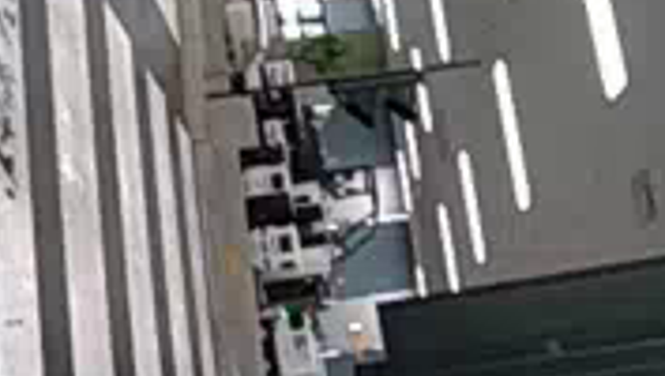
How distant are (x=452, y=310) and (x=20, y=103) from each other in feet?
6.812

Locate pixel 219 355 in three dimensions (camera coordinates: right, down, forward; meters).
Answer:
(-0.969, 1.428, 6.821)

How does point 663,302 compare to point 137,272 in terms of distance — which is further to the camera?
point 137,272

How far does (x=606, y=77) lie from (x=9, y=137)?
10.683 ft

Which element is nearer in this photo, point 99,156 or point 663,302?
point 663,302

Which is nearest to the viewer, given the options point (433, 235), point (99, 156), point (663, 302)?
point (663, 302)

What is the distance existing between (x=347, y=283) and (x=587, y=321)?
8.822 metres

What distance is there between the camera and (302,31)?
9806 mm

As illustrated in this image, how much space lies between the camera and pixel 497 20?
7.221 m

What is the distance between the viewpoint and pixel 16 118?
2.976 m

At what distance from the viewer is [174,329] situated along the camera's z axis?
514.1 cm

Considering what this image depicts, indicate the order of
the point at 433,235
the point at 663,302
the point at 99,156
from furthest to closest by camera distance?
the point at 433,235 > the point at 99,156 > the point at 663,302

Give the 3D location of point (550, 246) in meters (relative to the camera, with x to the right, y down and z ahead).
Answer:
(1.654, 0.461, 6.445)

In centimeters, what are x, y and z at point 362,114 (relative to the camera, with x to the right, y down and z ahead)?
(24.7, -64.4, 750.2)

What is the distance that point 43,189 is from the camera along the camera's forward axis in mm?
3124

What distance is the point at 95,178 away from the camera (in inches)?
152.00

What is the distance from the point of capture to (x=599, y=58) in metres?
4.949

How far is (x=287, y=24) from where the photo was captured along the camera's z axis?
9.850 metres

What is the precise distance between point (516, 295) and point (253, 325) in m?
6.365

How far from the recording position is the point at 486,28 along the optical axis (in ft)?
24.921

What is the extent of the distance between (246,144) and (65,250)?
4.322m

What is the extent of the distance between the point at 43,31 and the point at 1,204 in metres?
1.031
